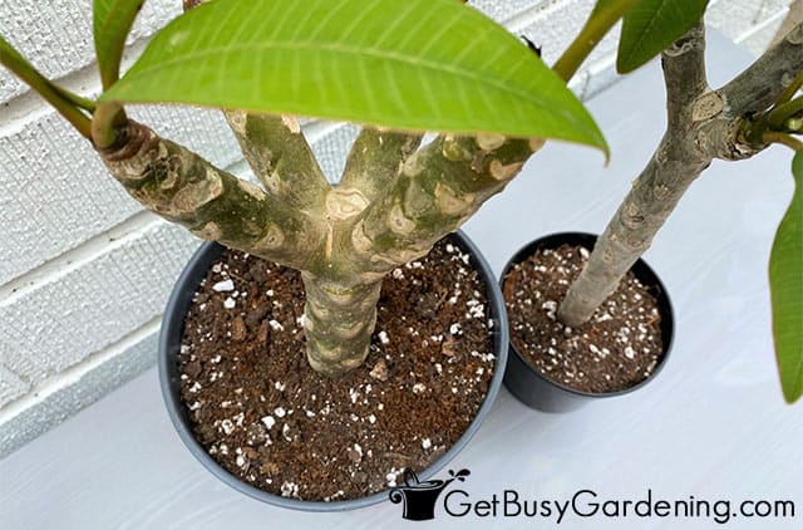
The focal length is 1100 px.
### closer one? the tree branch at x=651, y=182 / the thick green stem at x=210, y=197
thick green stem

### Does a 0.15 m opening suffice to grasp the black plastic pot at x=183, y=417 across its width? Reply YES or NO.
NO

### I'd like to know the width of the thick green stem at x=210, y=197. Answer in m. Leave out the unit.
0.029

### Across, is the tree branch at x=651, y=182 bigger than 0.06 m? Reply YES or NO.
NO

